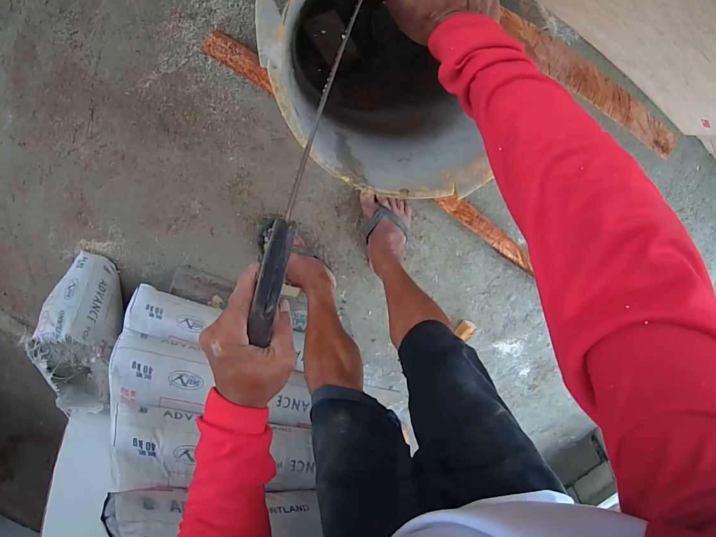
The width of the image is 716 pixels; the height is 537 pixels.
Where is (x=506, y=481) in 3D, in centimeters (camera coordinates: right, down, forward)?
(18.1, 27.0, 41.5)

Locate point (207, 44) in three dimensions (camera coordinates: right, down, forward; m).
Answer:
(-0.288, -0.410, 0.605)

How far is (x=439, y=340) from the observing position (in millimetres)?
610

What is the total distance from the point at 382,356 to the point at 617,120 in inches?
37.66

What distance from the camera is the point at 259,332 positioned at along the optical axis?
31.5 centimetres

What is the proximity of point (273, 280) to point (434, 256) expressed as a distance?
75.1cm

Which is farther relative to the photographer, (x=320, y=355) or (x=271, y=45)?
(x=320, y=355)

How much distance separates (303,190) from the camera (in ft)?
2.768

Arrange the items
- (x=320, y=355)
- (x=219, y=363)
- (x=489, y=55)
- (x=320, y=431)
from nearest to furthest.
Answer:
(x=489, y=55) < (x=219, y=363) < (x=320, y=431) < (x=320, y=355)

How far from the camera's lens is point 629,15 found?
50.5 cm

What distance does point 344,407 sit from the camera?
0.589 metres

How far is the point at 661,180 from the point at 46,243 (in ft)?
5.983

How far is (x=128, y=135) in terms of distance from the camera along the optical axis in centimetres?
69.4

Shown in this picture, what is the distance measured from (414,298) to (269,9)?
0.562 m

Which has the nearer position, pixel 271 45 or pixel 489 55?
pixel 489 55

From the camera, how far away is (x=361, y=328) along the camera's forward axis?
110.9 cm

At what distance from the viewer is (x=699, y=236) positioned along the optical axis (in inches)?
44.71

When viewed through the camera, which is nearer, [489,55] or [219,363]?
[489,55]

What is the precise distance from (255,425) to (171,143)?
638 millimetres

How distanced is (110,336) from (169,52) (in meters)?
0.617

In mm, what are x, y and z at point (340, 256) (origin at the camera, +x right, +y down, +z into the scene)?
(-42, -29, 958)

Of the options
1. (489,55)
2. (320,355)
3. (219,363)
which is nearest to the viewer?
(489,55)

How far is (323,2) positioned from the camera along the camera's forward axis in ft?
1.796
